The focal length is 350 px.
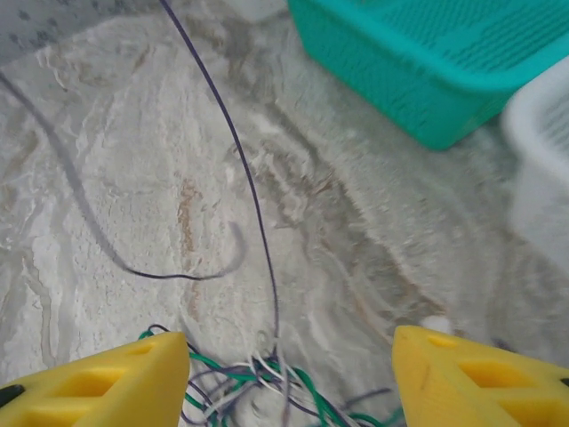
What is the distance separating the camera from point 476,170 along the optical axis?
0.937ft

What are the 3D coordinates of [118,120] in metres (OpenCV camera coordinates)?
(-0.170, -0.095, 0.351)

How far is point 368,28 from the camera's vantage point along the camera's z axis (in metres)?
0.225

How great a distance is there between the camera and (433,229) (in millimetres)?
262

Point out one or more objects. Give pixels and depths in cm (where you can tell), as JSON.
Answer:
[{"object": "loose dark wire", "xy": [159, 277]}, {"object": "knot", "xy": [267, 381], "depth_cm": 21.7}]

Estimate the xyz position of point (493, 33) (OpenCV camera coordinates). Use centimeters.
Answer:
(22.3, -19.4, 36.8)

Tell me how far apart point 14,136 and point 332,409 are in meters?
0.390

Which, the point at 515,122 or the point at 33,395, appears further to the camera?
the point at 515,122

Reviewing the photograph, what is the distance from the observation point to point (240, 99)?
0.352 m

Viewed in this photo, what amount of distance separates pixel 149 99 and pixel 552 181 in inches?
13.85

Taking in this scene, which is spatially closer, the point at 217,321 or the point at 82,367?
the point at 82,367

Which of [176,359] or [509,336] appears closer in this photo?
[176,359]

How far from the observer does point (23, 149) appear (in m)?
0.341

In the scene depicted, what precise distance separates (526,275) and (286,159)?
201mm

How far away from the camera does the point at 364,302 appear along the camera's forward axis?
238 mm

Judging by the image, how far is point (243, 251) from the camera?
265mm

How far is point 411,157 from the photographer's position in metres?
0.297

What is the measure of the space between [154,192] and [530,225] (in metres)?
0.285
